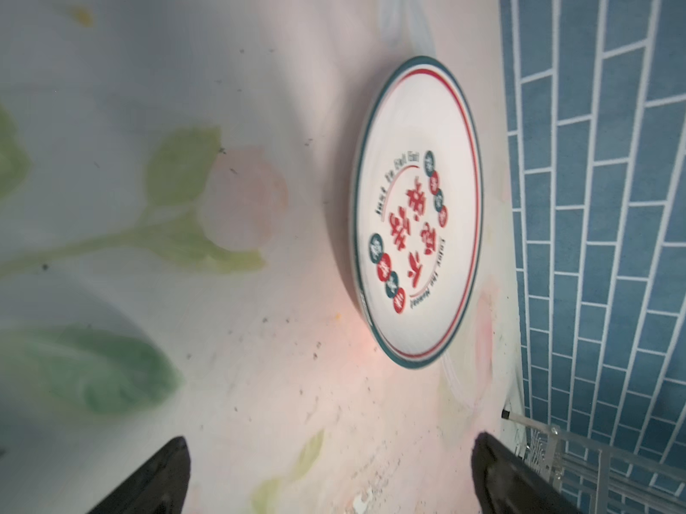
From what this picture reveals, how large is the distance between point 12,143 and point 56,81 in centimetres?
2.0

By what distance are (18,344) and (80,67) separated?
0.08m

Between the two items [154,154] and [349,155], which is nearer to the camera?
[154,154]

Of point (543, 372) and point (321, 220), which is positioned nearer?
point (321, 220)

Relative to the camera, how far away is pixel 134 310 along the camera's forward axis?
95mm

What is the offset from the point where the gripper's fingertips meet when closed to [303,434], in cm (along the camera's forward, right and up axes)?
(6.6, -1.9, -3.9)

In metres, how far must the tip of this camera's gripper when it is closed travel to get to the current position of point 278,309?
0.07

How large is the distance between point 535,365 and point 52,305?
0.84 metres

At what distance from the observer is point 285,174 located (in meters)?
0.14

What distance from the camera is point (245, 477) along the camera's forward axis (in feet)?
0.43

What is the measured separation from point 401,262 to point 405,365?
72 mm

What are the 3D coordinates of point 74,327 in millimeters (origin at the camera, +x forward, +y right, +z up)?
(84, -82, -20)

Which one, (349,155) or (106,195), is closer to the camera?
(106,195)

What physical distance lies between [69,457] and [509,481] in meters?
0.13

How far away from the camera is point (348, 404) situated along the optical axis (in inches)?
7.40

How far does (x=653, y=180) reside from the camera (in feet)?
1.31

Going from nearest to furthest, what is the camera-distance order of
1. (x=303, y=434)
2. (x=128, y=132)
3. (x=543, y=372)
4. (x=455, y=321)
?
(x=128, y=132)
(x=303, y=434)
(x=455, y=321)
(x=543, y=372)

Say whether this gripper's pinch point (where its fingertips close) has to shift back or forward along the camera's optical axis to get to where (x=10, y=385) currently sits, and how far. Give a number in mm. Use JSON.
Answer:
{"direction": "back", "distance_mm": 18}

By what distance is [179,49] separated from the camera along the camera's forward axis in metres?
0.10

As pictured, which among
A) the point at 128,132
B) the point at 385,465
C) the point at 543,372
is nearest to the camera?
the point at 128,132

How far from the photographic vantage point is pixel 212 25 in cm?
11.3

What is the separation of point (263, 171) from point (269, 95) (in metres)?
0.03

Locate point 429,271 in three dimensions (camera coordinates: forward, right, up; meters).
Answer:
(0.265, 0.078, -0.013)

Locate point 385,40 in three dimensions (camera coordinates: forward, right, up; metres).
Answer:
(0.197, 0.027, 0.131)

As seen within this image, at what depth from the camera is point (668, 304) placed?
0.47m

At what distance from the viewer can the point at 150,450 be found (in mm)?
100

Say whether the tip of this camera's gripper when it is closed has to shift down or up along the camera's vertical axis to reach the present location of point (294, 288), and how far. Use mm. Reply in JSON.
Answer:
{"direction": "up", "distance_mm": 40}
